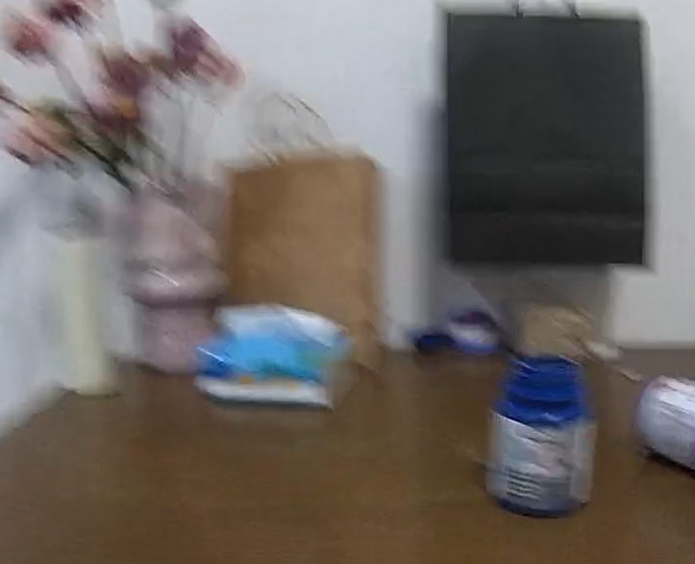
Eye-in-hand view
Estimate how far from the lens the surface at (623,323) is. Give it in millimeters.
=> 818 millimeters or so.
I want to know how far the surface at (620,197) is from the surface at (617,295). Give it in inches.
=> Estimated: 8.2 inches.
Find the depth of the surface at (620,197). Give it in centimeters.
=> 65.7 centimeters or so.
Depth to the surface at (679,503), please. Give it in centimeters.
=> Roughly 35.9 centimeters.
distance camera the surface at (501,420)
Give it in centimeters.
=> The surface at (501,420) sits about 37.5 centimeters away.
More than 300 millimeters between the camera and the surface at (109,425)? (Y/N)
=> Y
